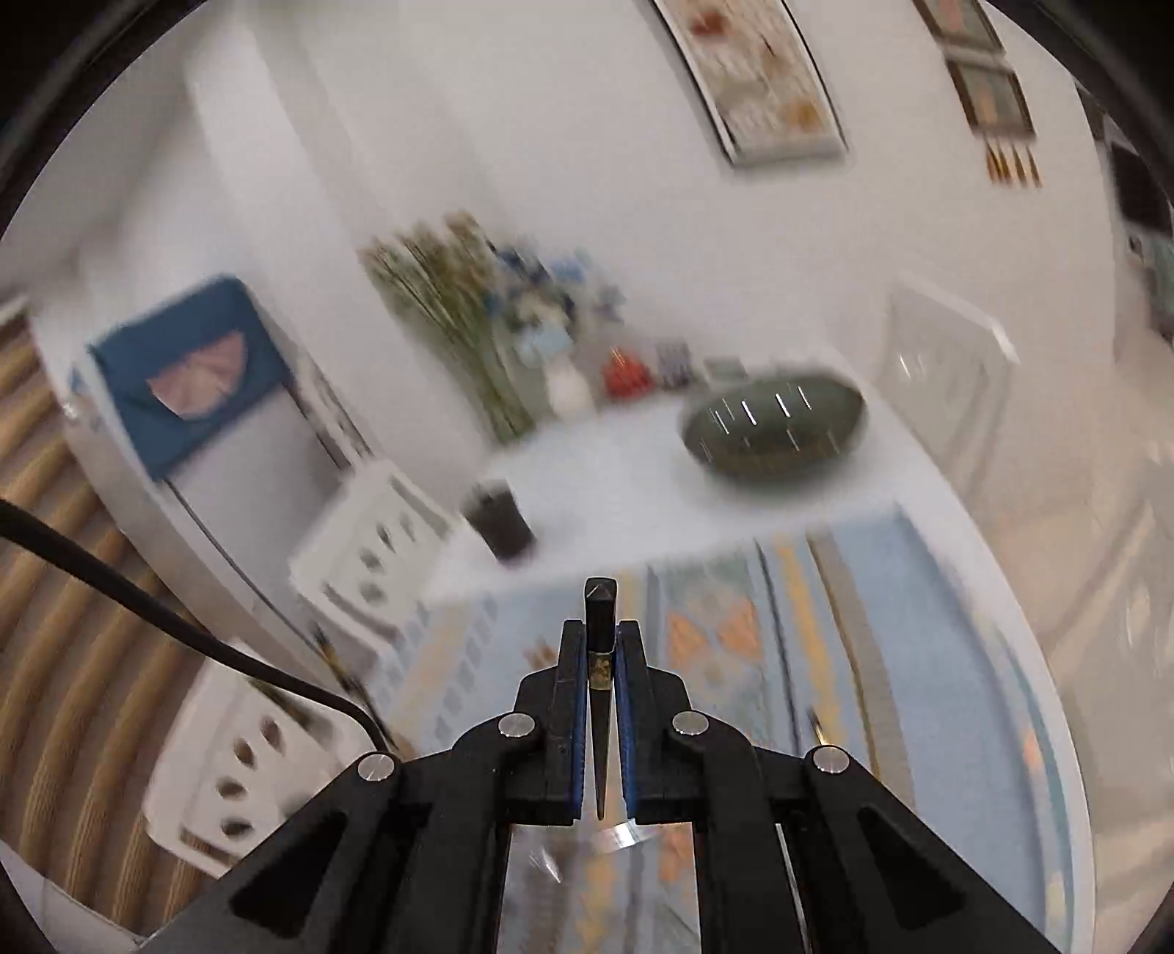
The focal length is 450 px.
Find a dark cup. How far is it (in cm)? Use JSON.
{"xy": [491, 511], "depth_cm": 59.0}
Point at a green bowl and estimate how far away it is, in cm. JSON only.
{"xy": [780, 425], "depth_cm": 60.0}
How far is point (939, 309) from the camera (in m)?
0.474
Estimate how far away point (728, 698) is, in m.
0.355
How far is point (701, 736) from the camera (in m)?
0.075
